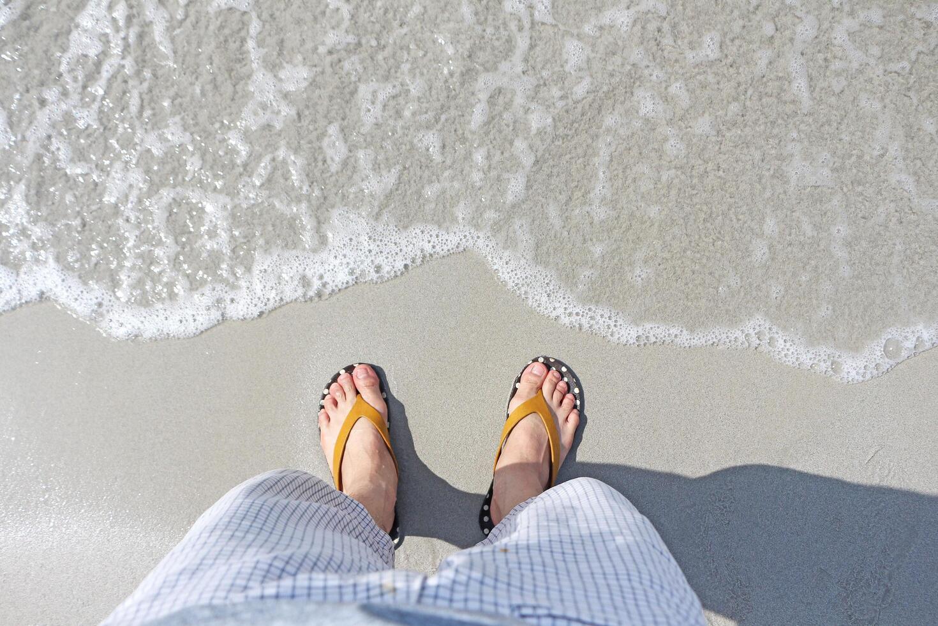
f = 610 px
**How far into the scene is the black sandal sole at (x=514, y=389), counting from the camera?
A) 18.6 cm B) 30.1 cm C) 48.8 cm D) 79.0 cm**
D)

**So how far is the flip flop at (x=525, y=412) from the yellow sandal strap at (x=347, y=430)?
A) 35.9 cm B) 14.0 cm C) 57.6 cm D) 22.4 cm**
D)

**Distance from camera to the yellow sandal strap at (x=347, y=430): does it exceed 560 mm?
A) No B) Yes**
B)

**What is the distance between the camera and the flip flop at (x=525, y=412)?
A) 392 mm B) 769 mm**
B)

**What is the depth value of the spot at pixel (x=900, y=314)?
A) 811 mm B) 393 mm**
A)

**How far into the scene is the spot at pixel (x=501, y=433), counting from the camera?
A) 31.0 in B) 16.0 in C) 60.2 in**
A)

